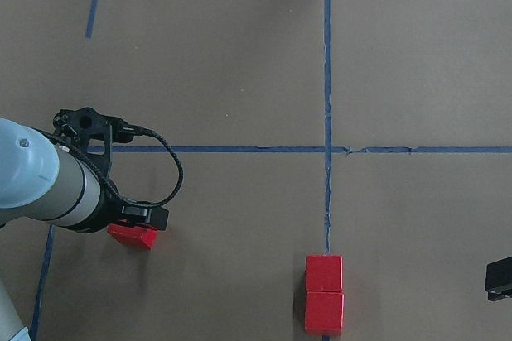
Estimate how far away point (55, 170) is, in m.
0.521
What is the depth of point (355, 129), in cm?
91.1
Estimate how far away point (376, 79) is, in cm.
94.4
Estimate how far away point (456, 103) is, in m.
0.932
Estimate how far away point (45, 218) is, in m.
0.578
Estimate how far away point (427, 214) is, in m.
0.858
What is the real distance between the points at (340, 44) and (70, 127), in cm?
48.3
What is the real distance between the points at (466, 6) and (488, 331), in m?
0.554
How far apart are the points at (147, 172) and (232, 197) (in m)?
0.140
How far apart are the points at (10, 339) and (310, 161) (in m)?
0.485
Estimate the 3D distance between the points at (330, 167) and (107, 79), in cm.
39.4
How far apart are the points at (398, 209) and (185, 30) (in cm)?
47.7
